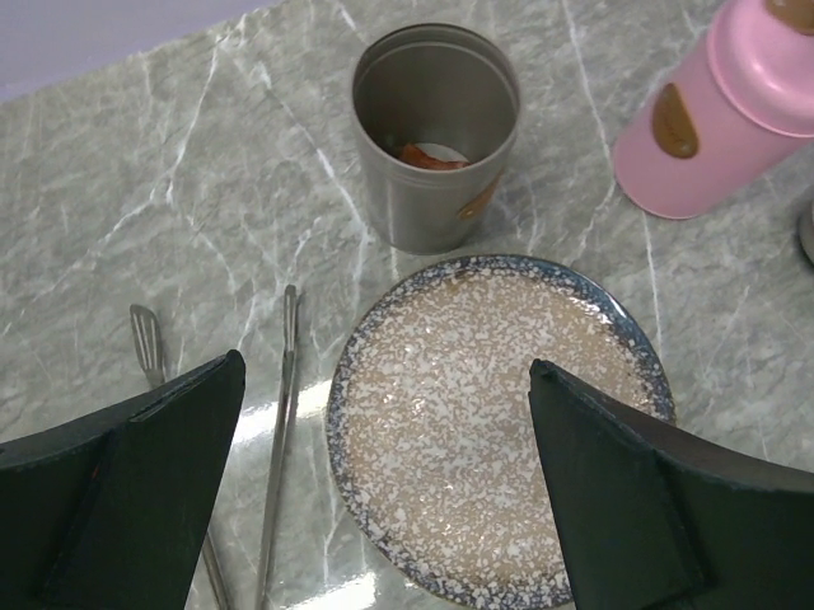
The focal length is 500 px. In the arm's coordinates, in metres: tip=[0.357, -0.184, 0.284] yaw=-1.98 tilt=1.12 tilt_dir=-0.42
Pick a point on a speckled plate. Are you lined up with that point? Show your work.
Speckled plate: pixel (436, 463)
Spot straight below the gripper: (392, 406)
Error right in the picture: about 0.036 m
Error up in the picture: about -0.044 m
Picture right, in the arm's axes = (cos(yaw), sin(yaw)) = (cos(-1.98), sin(-1.98)) = (-0.398, -0.917)
Picture up, in the arm's axes = (-sin(yaw), cos(yaw)) = (0.917, -0.398)
Move = error right * picture right + error up * picture up = 0.036 * (-0.398, -0.917) + (-0.044) * (0.917, -0.398) = (-0.055, -0.015) m
New position = tip + move = (0.357, -0.184) + (-0.055, -0.015) = (0.302, -0.199) m
Length of the move = sqrt((-0.055)^2 + (-0.015)^2) = 0.057 m
Lined up (within 0.02 m)? 0.057 >= 0.02, so no
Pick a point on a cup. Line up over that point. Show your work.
Cup: pixel (436, 89)
Spot straight below the gripper: (392, 406)
Error right in the picture: about 0.030 m
Error up in the picture: about 0.223 m
Picture right, in the arm's axes = (cos(yaw), sin(yaw)) = (cos(-1.98), sin(-1.98)) = (-0.398, -0.917)
Picture up, in the arm's axes = (-sin(yaw), cos(yaw)) = (0.917, -0.398)
Move = error right * picture right + error up * picture up = 0.030 * (-0.398, -0.917) + 0.223 * (0.917, -0.398) = (0.193, -0.116) m
New position = tip + move = (0.357, -0.184) + (0.193, -0.116) = (0.550, -0.300) m
Length of the move = sqrt(0.193^2 + (-0.116)^2) = 0.225 m
Lined up before the move (within 0.02 m)? 0.225 >= 0.02, so no
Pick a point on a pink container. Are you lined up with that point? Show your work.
Pink container: pixel (733, 111)
Spot straight below the gripper: (392, 406)
Error right in the picture: about 0.212 m
Error up in the picture: about 0.176 m
Picture right, in the arm's axes = (cos(yaw), sin(yaw)) = (cos(-1.98), sin(-1.98)) = (-0.398, -0.917)
Picture up, in the arm's axes = (-sin(yaw), cos(yaw)) = (0.917, -0.398)
Move = error right * picture right + error up * picture up = 0.212 * (-0.398, -0.917) + 0.176 * (0.917, -0.398) = (0.077, -0.264) m
New position = tip + move = (0.357, -0.184) + (0.077, -0.264) = (0.434, -0.448) m
Length of the move = sqrt(0.077^2 + (-0.264)^2) = 0.275 m
Lined up (within 0.02 m)? 0.275 >= 0.02, so no
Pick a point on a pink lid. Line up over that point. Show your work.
Pink lid: pixel (761, 60)
Spot straight below the gripper: (392, 406)
Error right in the picture: about 0.212 m
Error up in the picture: about 0.191 m
Picture right, in the arm's axes = (cos(yaw), sin(yaw)) = (cos(-1.98), sin(-1.98)) = (-0.398, -0.917)
Picture up, in the arm's axes = (-sin(yaw), cos(yaw)) = (0.917, -0.398)
Move = error right * picture right + error up * picture up = 0.212 * (-0.398, -0.917) + 0.191 * (0.917, -0.398) = (0.091, -0.270) m
New position = tip + move = (0.357, -0.184) + (0.091, -0.270) = (0.448, -0.454) m
Length of the move = sqrt(0.091^2 + (-0.270)^2) = 0.285 m
Lined up before the move (within 0.02 m)? 0.285 >= 0.02, so no
